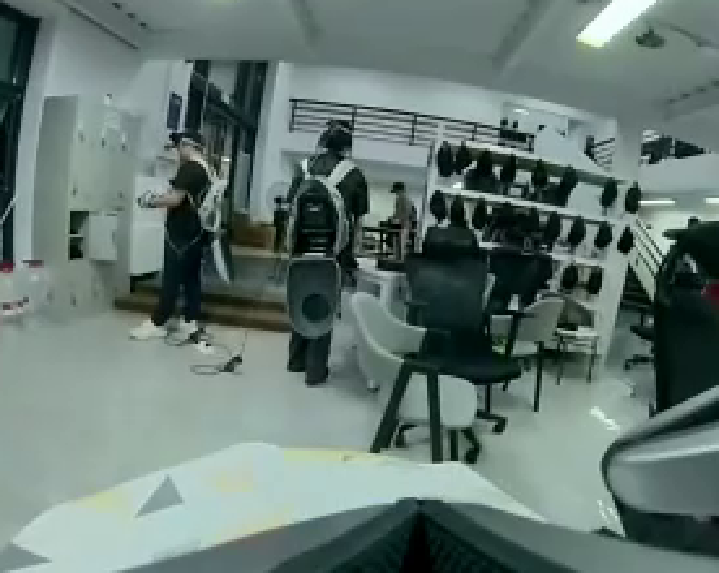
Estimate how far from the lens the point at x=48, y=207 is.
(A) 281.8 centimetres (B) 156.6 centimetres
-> (A) 281.8 centimetres
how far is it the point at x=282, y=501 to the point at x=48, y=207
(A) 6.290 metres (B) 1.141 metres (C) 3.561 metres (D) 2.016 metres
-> (C) 3.561 metres
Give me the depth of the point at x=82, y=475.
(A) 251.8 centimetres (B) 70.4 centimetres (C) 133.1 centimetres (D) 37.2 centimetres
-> (C) 133.1 centimetres
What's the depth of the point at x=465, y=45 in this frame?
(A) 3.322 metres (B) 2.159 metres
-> (A) 3.322 metres
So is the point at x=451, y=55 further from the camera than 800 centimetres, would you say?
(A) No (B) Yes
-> (A) No
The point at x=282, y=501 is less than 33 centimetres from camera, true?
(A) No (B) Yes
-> (A) No
